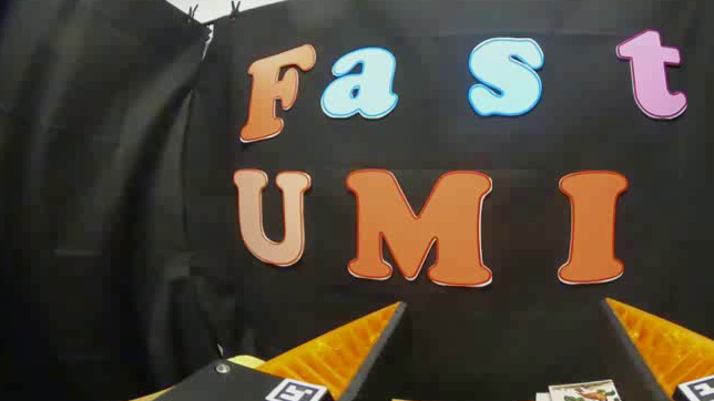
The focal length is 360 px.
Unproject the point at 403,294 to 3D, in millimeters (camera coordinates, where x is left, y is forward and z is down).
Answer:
(-103, 912, 275)

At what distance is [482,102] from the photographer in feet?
2.802

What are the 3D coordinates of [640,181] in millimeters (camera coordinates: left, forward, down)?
(-658, 669, -38)

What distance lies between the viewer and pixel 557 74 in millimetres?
774

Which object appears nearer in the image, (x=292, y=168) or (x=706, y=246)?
(x=706, y=246)

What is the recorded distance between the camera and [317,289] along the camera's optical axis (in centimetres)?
104.5

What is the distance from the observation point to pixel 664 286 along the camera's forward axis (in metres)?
0.624

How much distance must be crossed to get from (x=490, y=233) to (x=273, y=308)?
757 mm

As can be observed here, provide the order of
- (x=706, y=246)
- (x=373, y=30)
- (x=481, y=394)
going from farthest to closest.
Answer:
(x=373, y=30) → (x=481, y=394) → (x=706, y=246)

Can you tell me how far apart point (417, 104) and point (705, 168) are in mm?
805

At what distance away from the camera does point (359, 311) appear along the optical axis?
97.3 cm

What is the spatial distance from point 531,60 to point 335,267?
0.841 m

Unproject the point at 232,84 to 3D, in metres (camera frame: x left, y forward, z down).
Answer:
(0.523, 1.309, -0.471)

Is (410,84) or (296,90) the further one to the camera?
(296,90)

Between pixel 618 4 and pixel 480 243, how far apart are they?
905mm

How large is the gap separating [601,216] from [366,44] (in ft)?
2.894

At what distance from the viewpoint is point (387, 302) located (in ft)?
3.062

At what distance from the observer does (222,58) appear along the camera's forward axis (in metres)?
1.372

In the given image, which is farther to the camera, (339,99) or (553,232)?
(339,99)

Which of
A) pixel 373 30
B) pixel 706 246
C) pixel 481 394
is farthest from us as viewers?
pixel 373 30

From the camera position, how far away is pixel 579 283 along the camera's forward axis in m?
0.719

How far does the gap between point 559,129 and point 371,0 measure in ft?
2.630

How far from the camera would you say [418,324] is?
2.911ft
